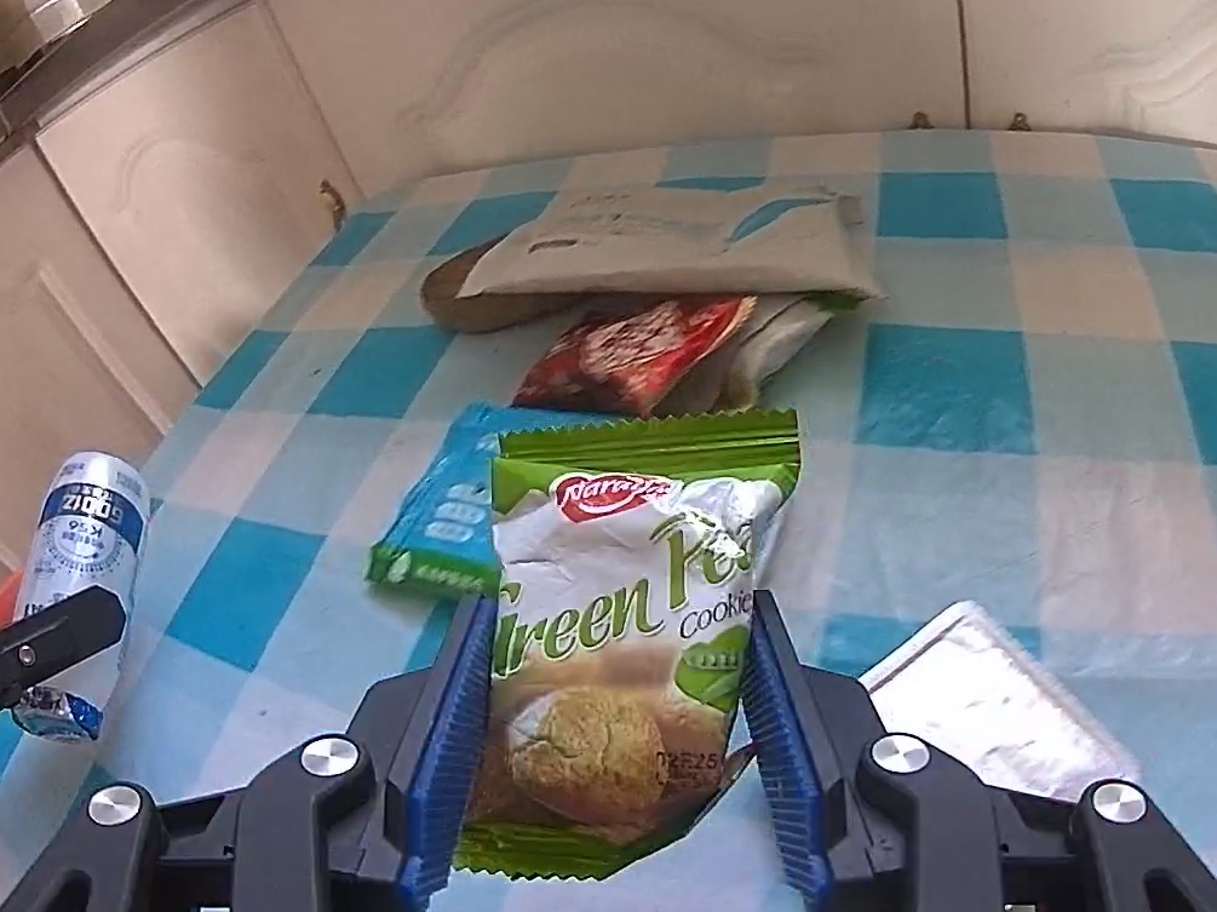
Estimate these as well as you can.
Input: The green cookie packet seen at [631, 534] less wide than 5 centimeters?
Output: yes
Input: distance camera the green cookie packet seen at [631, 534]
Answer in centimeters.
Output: 11.2 centimeters
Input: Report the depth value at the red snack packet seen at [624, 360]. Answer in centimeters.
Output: 22.5 centimeters
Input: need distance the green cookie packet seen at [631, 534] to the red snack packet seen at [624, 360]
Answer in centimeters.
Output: 11.9 centimeters
